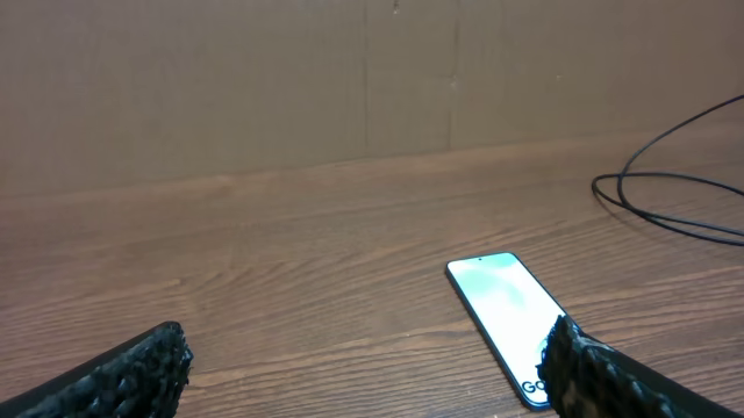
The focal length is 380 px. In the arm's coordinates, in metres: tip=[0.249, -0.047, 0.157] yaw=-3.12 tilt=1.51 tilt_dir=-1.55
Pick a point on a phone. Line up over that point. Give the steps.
Phone: pixel (515, 311)
Where the gripper would land: below the picture
Gap right in the picture ~ 0.120 m
Gap up in the picture ~ 0.167 m
Picture right, in the arm's axes = (cos(yaw), sin(yaw)) = (cos(-3.12), sin(-3.12)) = (-1.000, -0.022)
Picture up, in the arm's axes = (-sin(yaw), cos(yaw)) = (0.022, -1.000)
Move = gap right * picture right + gap up * picture up = 0.120 * (-1.000, -0.022) + 0.167 * (0.022, -1.000) = (-0.116, -0.170) m
Goal = tip + move = (0.249, -0.047) + (-0.116, -0.170) = (0.133, -0.217) m
Distance to move = sqrt((-0.116)**2 + (-0.170)**2) = 0.206 m
Already lined up (within 0.02 m)? 0.206 >= 0.02, so no
